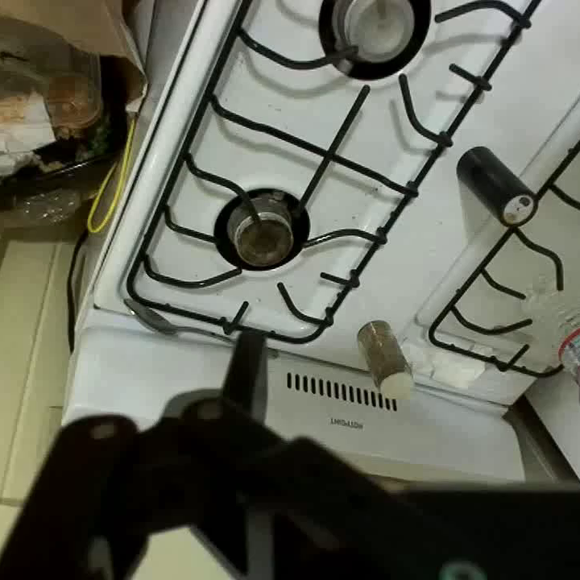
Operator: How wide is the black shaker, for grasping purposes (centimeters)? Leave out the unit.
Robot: 4.0
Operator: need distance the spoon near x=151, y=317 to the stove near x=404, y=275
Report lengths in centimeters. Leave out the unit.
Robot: 27.7
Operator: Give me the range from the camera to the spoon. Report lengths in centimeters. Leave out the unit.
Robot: 61.0
